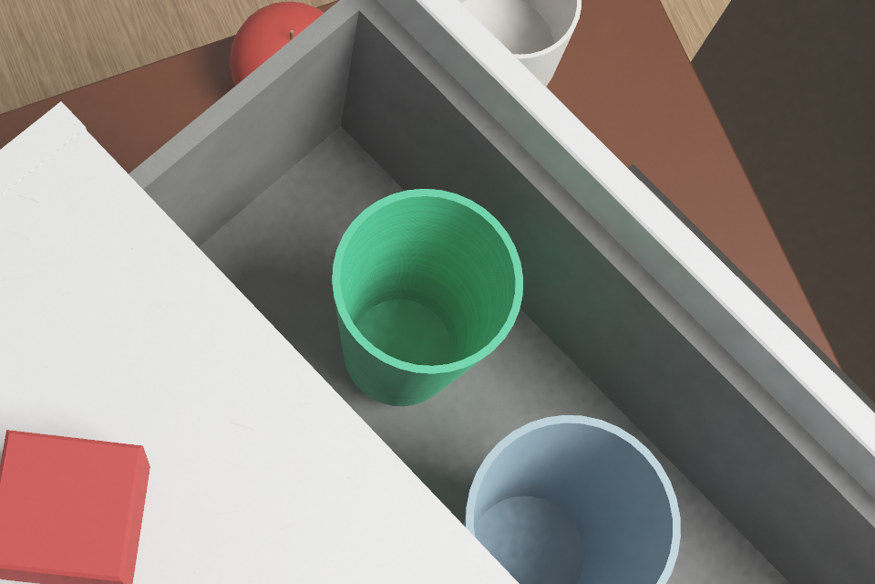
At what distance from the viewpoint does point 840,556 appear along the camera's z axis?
0.624m

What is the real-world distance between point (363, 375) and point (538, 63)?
45.7cm

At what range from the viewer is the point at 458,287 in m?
0.664

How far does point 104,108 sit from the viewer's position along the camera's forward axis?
1.083m

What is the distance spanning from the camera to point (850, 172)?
143.2cm

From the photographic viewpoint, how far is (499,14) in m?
1.134

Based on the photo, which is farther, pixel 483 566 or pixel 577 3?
pixel 577 3

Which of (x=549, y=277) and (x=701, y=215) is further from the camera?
(x=701, y=215)

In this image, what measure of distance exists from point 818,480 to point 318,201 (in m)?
0.258

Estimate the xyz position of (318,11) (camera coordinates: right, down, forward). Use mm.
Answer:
(-80, -188, 1055)

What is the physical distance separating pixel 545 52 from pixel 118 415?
0.590 meters

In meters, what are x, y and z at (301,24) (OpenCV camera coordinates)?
(-0.090, -0.176, 1.038)

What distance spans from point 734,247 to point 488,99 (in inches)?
21.55

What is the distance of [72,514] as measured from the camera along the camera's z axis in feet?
1.522

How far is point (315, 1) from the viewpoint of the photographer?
205.5 centimetres

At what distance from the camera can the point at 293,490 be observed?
514mm

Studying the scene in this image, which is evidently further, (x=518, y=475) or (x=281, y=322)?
(x=281, y=322)
